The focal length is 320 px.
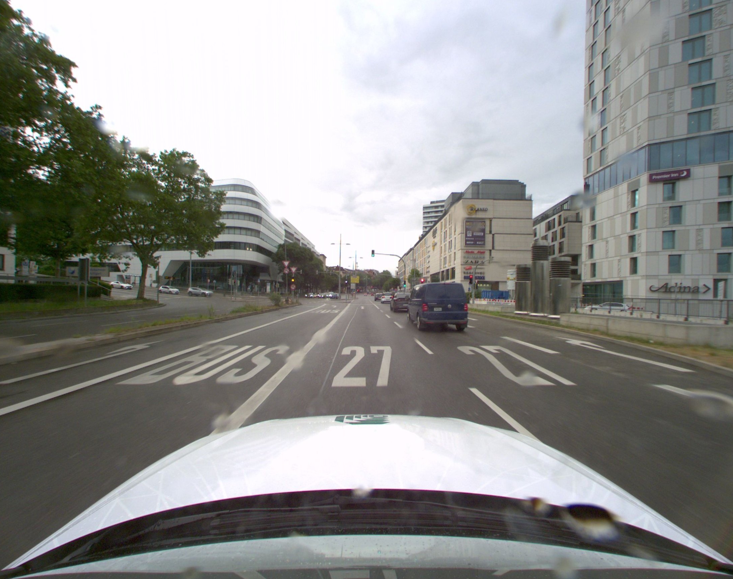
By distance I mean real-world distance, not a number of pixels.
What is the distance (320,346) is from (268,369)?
293 cm

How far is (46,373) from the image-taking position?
19.5ft

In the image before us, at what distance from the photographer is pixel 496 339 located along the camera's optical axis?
10860 millimetres

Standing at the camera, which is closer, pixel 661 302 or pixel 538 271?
pixel 538 271

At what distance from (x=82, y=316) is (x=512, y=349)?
86.6 ft

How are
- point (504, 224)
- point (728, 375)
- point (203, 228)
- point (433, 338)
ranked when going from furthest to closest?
1. point (504, 224)
2. point (203, 228)
3. point (433, 338)
4. point (728, 375)

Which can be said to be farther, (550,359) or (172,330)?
(172,330)

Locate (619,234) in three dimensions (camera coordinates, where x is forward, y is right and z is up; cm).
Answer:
(4558, 3457, 745)

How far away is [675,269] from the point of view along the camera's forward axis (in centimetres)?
3999

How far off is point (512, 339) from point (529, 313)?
972cm

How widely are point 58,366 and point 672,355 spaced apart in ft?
44.2

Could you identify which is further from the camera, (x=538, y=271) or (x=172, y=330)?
(x=538, y=271)

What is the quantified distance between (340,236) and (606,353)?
66693 mm

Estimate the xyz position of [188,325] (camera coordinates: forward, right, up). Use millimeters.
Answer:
(14059, -7862, -1592)

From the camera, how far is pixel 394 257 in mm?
49224

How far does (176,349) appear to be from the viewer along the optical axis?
8738 mm

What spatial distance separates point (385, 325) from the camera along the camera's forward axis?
1548cm

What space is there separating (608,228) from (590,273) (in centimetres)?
718

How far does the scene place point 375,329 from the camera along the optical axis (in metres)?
14.0

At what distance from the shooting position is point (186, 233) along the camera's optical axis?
32080 millimetres

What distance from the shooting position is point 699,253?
38.8 metres

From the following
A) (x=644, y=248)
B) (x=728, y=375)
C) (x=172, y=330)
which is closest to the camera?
(x=728, y=375)

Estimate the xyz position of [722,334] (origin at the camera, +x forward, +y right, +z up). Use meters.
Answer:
(8.96, 9.48, -1.19)
